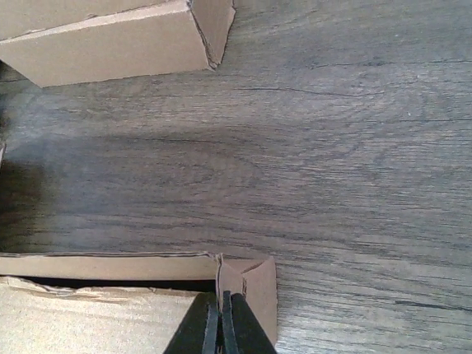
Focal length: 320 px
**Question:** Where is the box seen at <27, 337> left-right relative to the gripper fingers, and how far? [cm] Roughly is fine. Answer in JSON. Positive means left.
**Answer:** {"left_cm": 8}

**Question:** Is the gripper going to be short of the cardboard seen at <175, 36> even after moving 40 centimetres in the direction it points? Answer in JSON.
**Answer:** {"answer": false}

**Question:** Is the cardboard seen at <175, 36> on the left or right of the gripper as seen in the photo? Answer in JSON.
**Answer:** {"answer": "left"}

